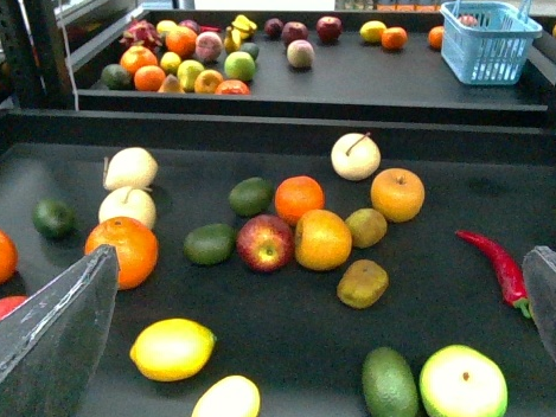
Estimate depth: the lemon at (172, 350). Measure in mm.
Approximately 524mm.
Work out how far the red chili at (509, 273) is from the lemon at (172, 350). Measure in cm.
Estimated: 45.4cm.
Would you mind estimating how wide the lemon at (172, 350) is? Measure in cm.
I'd say 8.0cm.
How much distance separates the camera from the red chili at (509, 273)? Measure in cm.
Depth: 64.4cm.
